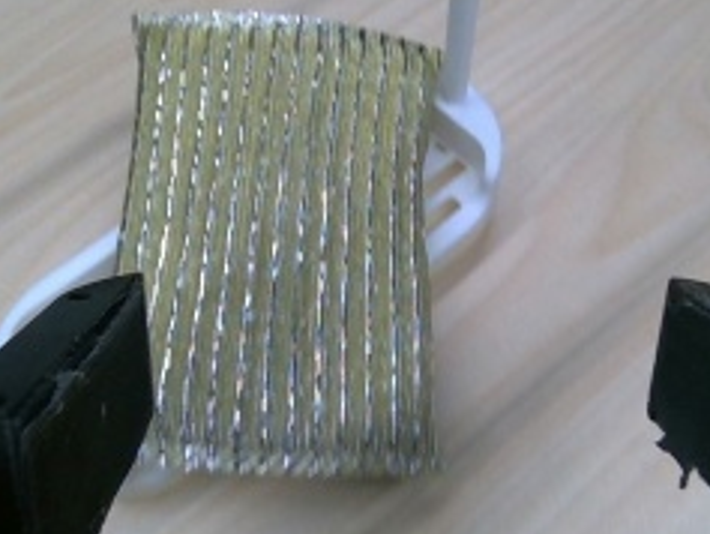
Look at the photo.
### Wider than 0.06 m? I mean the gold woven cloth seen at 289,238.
yes

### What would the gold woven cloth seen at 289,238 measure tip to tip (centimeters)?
12.1 cm

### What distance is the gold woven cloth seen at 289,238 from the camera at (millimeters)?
171 mm

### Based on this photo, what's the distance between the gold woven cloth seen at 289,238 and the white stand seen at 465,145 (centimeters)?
6.5 cm

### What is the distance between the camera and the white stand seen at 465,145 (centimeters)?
19.7 cm

